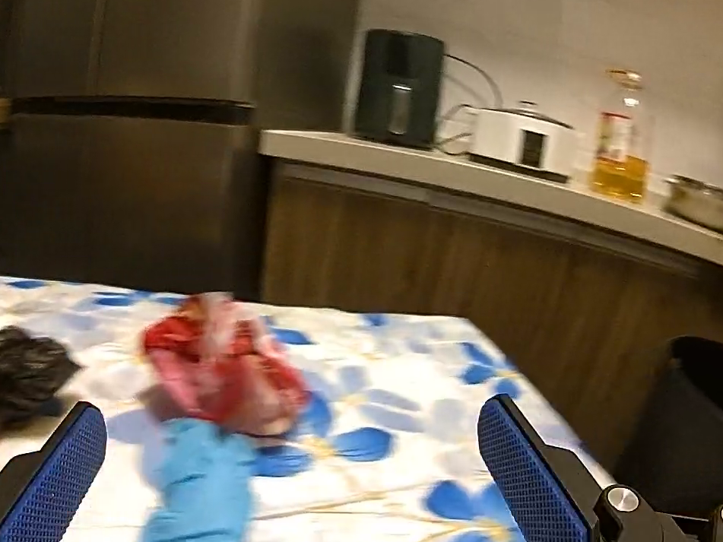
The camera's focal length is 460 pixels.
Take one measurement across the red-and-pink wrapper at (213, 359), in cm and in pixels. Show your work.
Actual size ≈ 9.6 cm
Endpoints: (176, 310), (272, 437)
Size in the image = √((272 − 176)² + (437 − 310)²) = 159 px
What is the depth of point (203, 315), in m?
0.277
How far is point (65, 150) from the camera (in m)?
0.956
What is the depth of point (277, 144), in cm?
89.2
